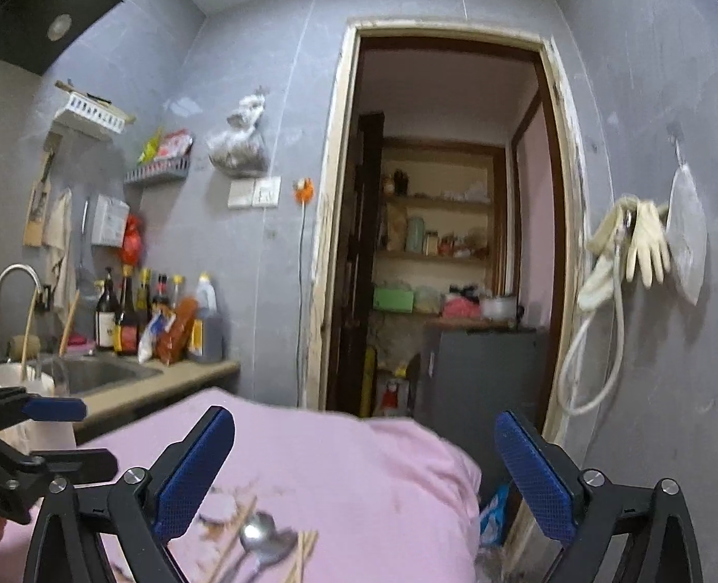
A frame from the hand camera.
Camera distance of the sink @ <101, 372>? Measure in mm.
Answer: That's 661 mm.
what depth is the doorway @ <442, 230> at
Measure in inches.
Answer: About 83.6 in from the camera.
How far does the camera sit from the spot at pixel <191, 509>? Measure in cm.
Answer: Maybe 6.5 cm.
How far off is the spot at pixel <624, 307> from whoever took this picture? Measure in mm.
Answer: It's about 610 mm away.
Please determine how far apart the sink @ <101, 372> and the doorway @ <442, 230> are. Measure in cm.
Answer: About 206.5 cm apart.
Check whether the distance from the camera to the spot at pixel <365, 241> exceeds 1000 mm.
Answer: yep
